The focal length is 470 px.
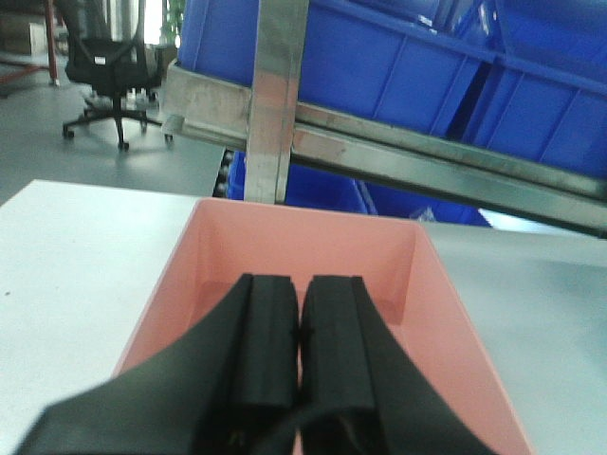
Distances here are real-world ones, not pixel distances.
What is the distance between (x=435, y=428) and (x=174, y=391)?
0.118ft

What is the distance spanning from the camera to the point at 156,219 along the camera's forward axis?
0.614 meters

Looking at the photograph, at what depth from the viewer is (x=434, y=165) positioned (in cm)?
72.1

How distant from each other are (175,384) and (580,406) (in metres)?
0.487

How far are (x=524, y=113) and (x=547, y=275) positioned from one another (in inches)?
10.47

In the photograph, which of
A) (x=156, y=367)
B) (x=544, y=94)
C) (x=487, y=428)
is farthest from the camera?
(x=544, y=94)

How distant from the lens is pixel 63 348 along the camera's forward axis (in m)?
0.409

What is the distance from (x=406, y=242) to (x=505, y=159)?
35.5cm

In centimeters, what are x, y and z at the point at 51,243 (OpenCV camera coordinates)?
(-27.4, 4.0, 54.1)

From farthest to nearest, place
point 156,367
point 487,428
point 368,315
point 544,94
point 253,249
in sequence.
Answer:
point 544,94, point 253,249, point 487,428, point 368,315, point 156,367

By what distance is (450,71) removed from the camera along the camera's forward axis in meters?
0.714

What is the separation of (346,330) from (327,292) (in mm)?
14

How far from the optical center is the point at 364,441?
2.68 inches

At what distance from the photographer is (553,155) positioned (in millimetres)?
778

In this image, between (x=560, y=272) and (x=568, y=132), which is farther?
(x=568, y=132)

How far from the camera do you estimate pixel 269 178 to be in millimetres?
690

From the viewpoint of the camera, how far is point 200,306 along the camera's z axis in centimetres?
47.4

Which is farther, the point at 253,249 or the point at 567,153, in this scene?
the point at 567,153

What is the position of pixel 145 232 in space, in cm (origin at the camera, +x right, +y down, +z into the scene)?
(-18.1, 3.1, 58.3)

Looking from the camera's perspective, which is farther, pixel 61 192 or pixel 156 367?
pixel 61 192

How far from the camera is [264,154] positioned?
0.671m

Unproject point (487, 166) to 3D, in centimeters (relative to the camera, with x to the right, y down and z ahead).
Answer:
(30.7, -6.6, 75.1)

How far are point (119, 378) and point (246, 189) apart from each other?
0.625 meters
